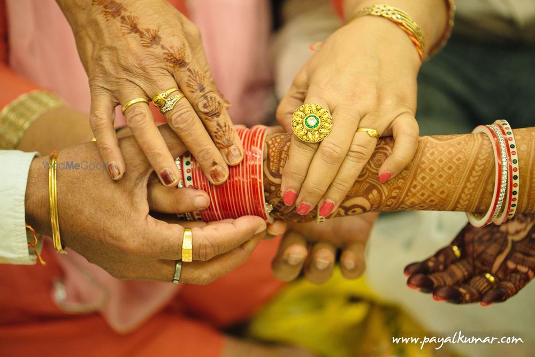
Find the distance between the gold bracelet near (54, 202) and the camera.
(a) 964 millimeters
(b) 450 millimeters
(b) 450 millimeters
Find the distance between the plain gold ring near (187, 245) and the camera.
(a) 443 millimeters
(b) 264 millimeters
(a) 443 millimeters
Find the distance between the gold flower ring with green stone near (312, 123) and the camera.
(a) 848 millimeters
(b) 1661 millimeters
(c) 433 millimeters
(c) 433 millimeters
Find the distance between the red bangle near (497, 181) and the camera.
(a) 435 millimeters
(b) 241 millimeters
(a) 435 millimeters
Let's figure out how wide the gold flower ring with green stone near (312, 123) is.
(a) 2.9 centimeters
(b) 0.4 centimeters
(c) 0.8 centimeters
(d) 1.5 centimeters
(a) 2.9 centimeters
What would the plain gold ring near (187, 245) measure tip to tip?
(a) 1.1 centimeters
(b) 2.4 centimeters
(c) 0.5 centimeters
(b) 2.4 centimeters
